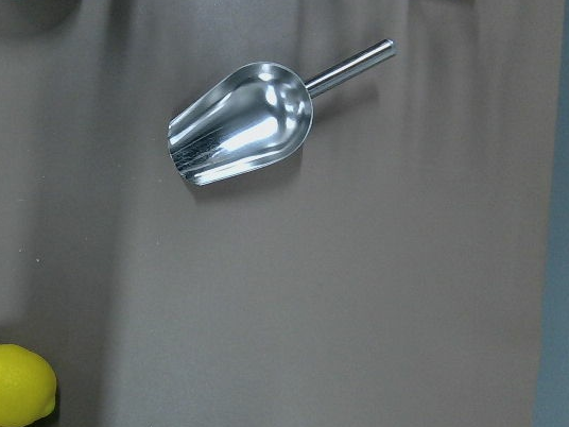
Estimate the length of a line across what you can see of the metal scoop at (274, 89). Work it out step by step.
Real span: about 8.6 cm
Edge pixels: (256, 63), (306, 136)
Apparent span = sqrt((306 - 256)^2 + (136 - 63)^2) = 88 px
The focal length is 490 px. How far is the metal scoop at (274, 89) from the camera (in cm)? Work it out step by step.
Depth = focal length * real span / apparent span = 490 * 8.6 / 88 = 47.9 cm
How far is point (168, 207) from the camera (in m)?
0.497
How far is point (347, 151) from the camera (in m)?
0.514
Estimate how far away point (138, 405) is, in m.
0.482
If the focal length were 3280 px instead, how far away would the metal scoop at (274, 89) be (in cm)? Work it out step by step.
Depth = focal length * real span / apparent span = 3280 * 8.6 / 88 = 320.5 cm
